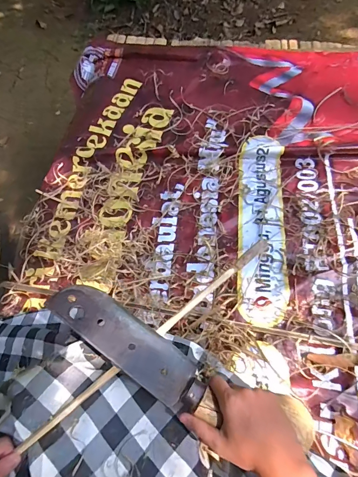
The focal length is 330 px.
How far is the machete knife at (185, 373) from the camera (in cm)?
43.3
